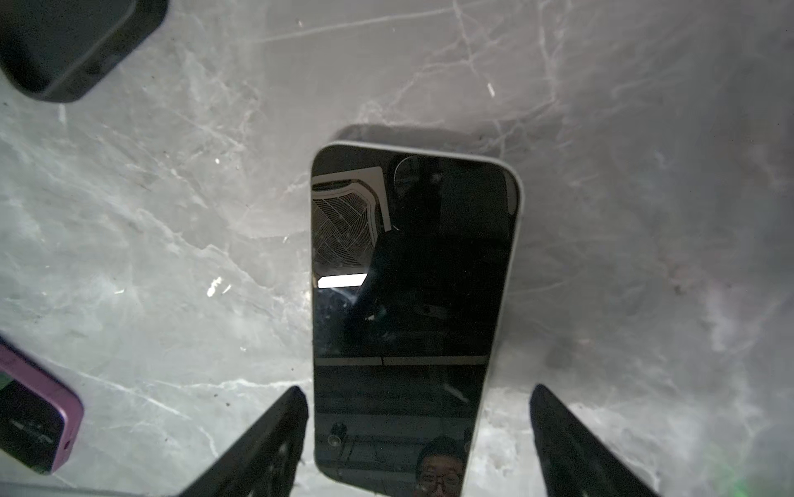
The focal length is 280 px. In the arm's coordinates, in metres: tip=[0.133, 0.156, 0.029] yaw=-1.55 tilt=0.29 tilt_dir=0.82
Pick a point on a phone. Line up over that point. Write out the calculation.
Phone: at (414, 214)
Where the gripper would land: (418, 366)
Offset right in the image: about -0.001 m
Offset up in the image: about 0.056 m
Image right, in the arm's axes = (cos(yaw), sin(yaw)) = (cos(-1.55), sin(-1.55)) = (0.021, -1.000)
Image up, in the arm's axes = (-sin(yaw), cos(yaw)) = (1.000, 0.021)
Move = offset right * image right + offset up * image up = -0.001 * (0.021, -1.000) + 0.056 * (1.000, 0.021) = (0.056, 0.002) m
Target = tip + move = (0.133, 0.156) + (0.056, 0.002) = (0.189, 0.158) m
Length of the move = sqrt(0.056^2 + 0.002^2) = 0.056 m
Lined up before the move (within 0.02 m)? 0.056 >= 0.02, so no
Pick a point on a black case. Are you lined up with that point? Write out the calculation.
Black case: at (84, 40)
Where the gripper would land: (418, 366)
Offset right in the image: about -0.128 m
Offset up in the image: about 0.114 m
Image right, in the arm's axes = (cos(yaw), sin(yaw)) = (cos(-1.55), sin(-1.55)) = (0.021, -1.000)
Image up, in the arm's axes = (-sin(yaw), cos(yaw)) = (1.000, 0.021)
Move = offset right * image right + offset up * image up = -0.128 * (0.021, -1.000) + 0.114 * (1.000, 0.021) = (0.111, 0.130) m
Target = tip + move = (0.133, 0.156) + (0.111, 0.130) = (0.244, 0.286) m
Length of the move = sqrt(0.111^2 + 0.130^2) = 0.171 m
Lined up (within 0.02 m)? 0.171 >= 0.02, so no
